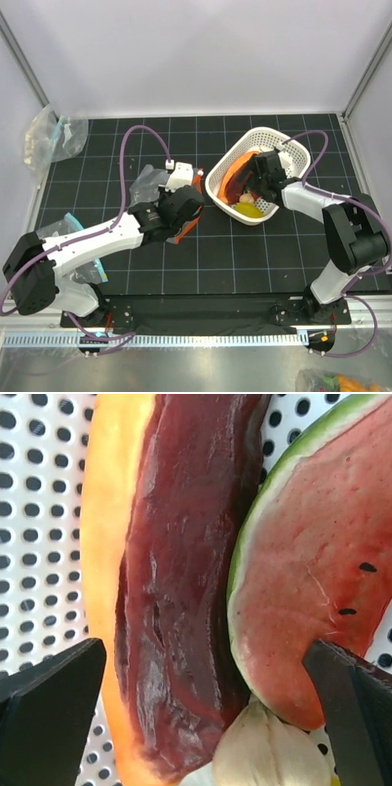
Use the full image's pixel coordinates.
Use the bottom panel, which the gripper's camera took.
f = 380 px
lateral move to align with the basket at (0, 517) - 8.9 centimetres to the left.
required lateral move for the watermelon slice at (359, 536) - Right.
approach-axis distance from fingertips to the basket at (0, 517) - 4.9 centimetres.
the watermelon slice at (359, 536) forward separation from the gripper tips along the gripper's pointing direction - 1.8 centimetres.
